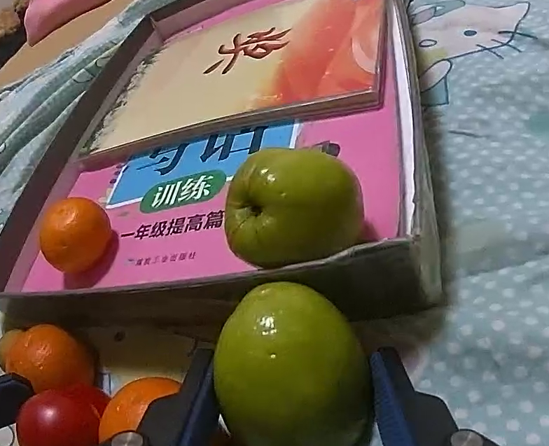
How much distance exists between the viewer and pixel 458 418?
0.10 metres

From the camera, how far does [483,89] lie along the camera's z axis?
16.6 centimetres

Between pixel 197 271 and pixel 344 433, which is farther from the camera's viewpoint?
pixel 197 271

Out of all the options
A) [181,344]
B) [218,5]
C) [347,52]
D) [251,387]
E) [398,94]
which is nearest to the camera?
[251,387]

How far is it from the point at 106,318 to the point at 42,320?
0.05 metres

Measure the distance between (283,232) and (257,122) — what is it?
0.377ft

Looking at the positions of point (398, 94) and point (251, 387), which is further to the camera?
point (398, 94)

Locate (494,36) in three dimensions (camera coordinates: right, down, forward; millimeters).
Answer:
(108, -96, 181)

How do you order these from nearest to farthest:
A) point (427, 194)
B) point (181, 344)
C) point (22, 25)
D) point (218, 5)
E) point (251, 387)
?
point (251, 387), point (427, 194), point (181, 344), point (218, 5), point (22, 25)

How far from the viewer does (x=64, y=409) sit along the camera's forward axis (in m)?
0.11

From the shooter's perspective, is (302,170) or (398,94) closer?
(302,170)

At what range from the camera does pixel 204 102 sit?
23.5 cm

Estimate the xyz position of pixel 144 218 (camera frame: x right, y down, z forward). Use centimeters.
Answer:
(-6.5, -0.3, 20.7)

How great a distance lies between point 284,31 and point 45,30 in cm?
82.0

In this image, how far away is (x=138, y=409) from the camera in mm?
111

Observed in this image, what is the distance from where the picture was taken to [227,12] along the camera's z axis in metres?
0.34

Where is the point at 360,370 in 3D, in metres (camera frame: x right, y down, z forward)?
(0.021, 0.037, 0.101)

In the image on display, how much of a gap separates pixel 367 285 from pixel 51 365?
4.94 inches

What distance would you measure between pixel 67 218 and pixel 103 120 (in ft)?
0.41

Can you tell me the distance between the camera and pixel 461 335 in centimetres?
10.9

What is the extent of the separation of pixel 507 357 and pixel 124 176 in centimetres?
21.7

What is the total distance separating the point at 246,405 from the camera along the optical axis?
9.4 centimetres

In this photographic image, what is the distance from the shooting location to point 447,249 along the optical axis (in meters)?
0.13
